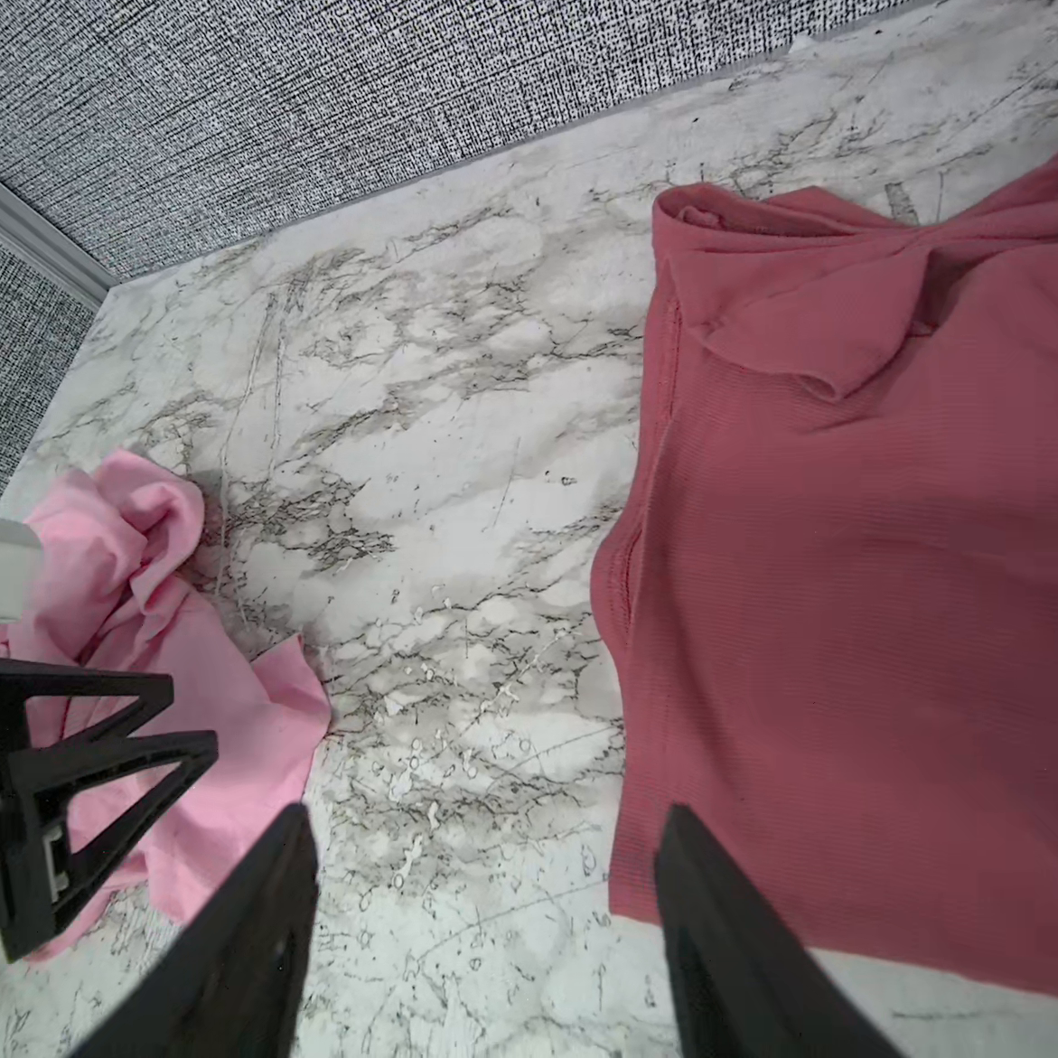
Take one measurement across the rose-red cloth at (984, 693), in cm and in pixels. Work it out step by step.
Real size ≈ 24.8 cm
Opposite edges: (978, 978), (997, 192)
Size in the image = sqrt((997 - 978)^2 + (978 - 192)^2) = 786 px
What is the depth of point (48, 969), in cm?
35.2
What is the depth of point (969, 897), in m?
0.18
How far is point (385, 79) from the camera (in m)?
0.50
